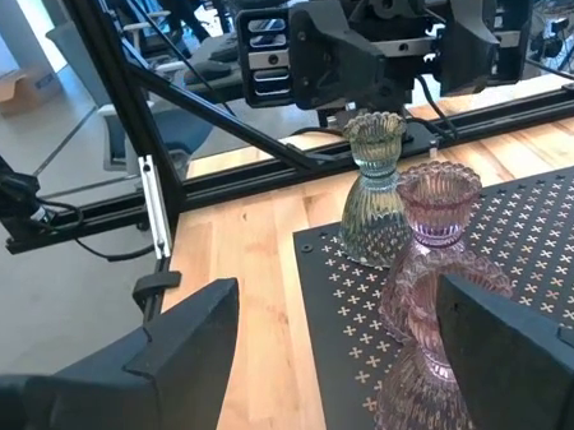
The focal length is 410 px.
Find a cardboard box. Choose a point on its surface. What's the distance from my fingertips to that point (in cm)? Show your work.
Where the fingertips would meet: pixel (342, 290), depth ~ 10.9 cm
Cardboard box: pixel (21, 89), depth ~ 448.8 cm
Forward = object depth - fingertip depth = 448.8 - 10.9 = 437.9 cm
Right of the fingertips ~ -310.6 cm
Down from the fingertips ~ -145.3 cm
Total distance = sqrt(forward**2 + right**2 + down**2) = sqrt(437.9**2 + (-310.6)**2 + (-145.3)**2) = 556.2 cm
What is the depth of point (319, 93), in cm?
24.4
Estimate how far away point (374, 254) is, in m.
0.292
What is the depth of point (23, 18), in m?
4.518
